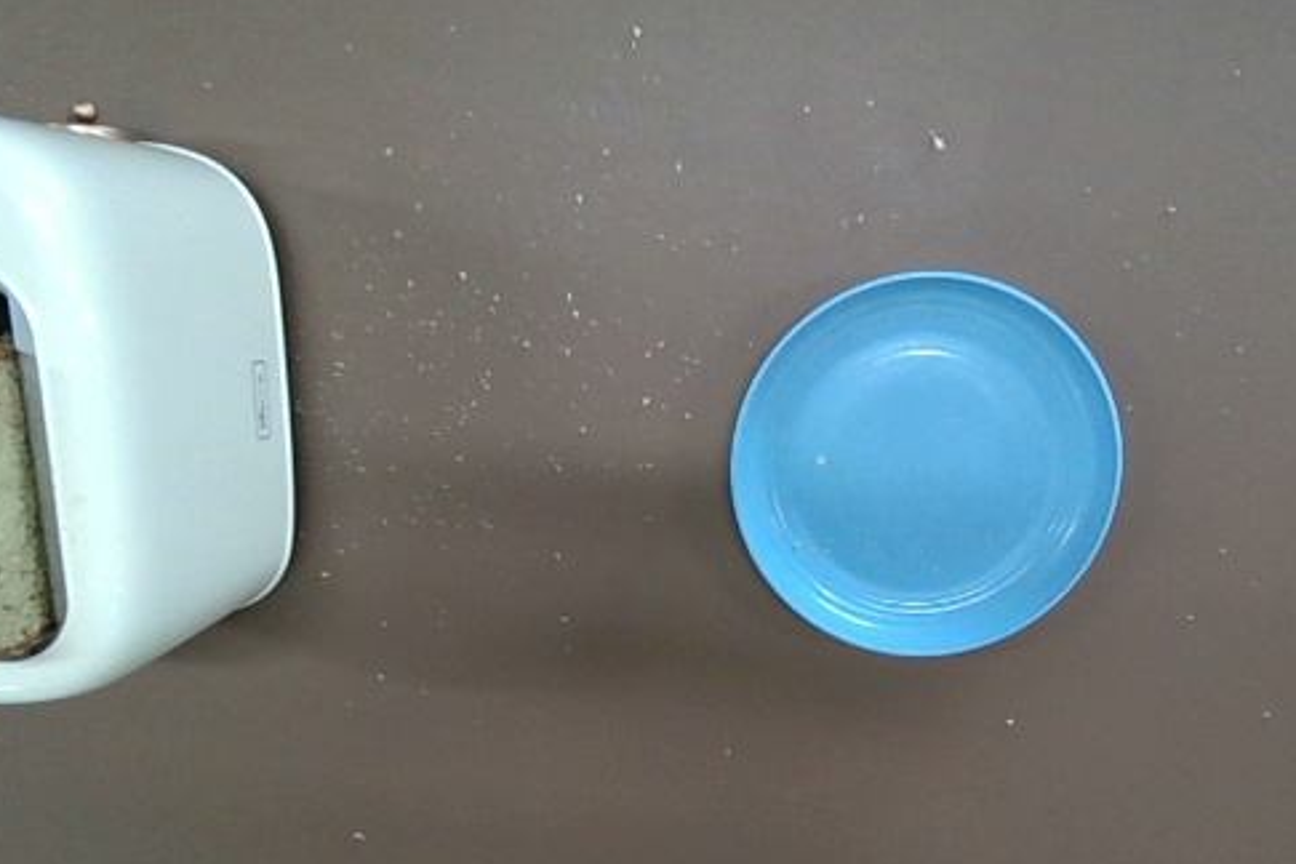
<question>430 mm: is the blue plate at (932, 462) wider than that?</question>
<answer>No.</answer>
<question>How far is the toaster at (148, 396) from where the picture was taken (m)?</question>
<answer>0.399 m.</answer>
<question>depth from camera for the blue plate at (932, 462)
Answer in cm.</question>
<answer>53.9 cm.</answer>
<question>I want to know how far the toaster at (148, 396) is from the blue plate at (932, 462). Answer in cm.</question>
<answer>35.7 cm.</answer>
